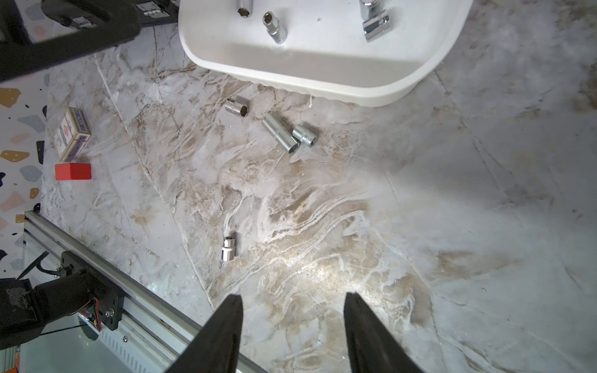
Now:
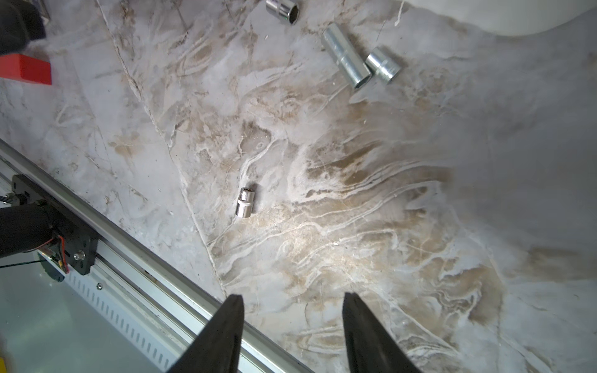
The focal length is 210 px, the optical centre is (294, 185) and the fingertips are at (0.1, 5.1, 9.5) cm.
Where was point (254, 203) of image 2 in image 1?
[236, 248]
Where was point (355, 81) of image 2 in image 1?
[287, 148]
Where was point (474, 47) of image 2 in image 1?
[361, 114]
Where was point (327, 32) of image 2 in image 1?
[264, 119]
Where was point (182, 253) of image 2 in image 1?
[188, 298]
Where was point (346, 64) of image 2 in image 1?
[280, 138]
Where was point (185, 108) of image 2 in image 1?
[181, 182]
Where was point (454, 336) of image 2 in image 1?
[403, 340]
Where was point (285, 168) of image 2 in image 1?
[254, 216]
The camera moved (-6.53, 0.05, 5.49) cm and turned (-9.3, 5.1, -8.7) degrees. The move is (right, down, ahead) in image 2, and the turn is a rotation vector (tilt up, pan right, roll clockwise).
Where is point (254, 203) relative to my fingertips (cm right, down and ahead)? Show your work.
Match in image 1: (236, 248)
Lens distortion: small
Without the rotation = (236, 248) rotated by (9.3, -5.1, 8.7) degrees = (211, 203)
Disparity in x = 211 - 254 = -43 px
Pixels from centre = 211 - 294 = -83 px
Depth = (focal length * move right - pixels from centre * move ahead) / disparity = (210 * (-6.53) - (-83) * 5.49) / (-43) = (-1371.3 - (-455.67)) / (-43) = -915.63 / (-43) = 21.3 cm
Right of the camera = (x - centre x) * depth / focal length = (254 - 294) * 21.3 / 210 = -4.1 cm
Down from the camera = (y - centre y) * depth / focal length = (203 - 185) * 21.3 / 210 = 1.8 cm
Offset = (right, down, depth) - fingertips = (-4.1, 1.8, 21.3) - (0.1, 5.1, 9.5) = (-4.2, -3.3, 11.8) cm
If I closed now, would that point be between the fingertips? no
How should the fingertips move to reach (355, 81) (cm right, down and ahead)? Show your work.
Match in image 1: (287, 148)
Lens distortion: small
Without the rotation = (287, 148) rotated by (9.3, -5.1, 8.7) degrees = (276, 109)
Disparity in x = 276 - 355 = -79 px
Pixels from centre = 276 - 294 = -18 px
Depth = (focal length * move right - pixels from centre * move ahead) / disparity = (210 * (-6.53) - (-18) * 5.49) / (-79) = (-1371.3 - (-98.82)) / (-79) = -1272.48 / (-79) = 16.1 cm
Right of the camera: about 4.7 cm
Down from the camera: about -7.5 cm
Offset = (right, down, depth) - fingertips = (4.7, -7.5, 16.1) - (0.1, 5.1, 9.5) = (4.6, -12.6, 6.6) cm
If I closed now, would that point be between the fingertips? no
